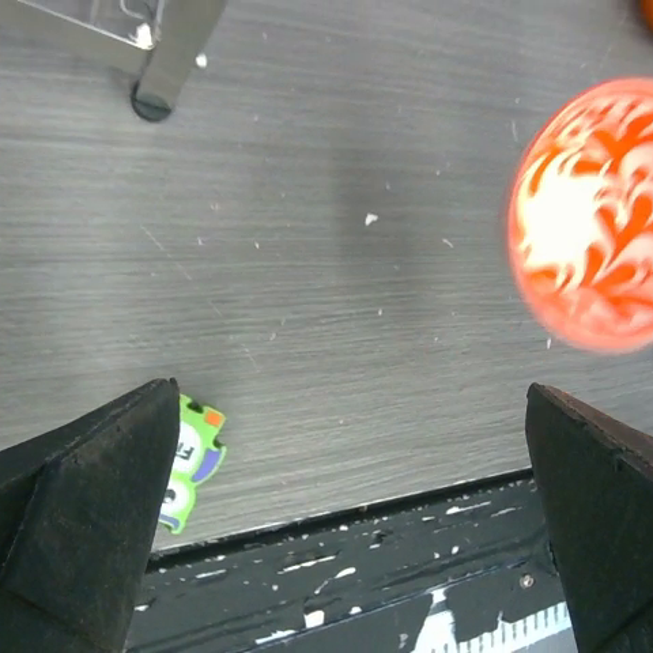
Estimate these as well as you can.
### What is the separation between the fingertips and the dish rack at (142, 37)? A rough figure will do. Tell me briefly.
I estimate 21 cm.

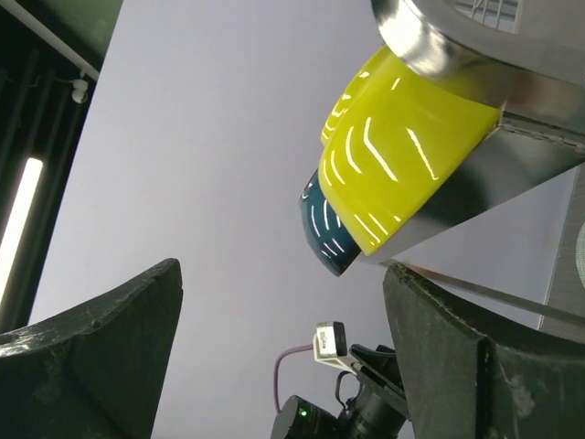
### What is the separation between the fingertips and the yellow bowl at (404, 130)? A rough figure will do. Tell me briefly.
I estimate 7 cm.

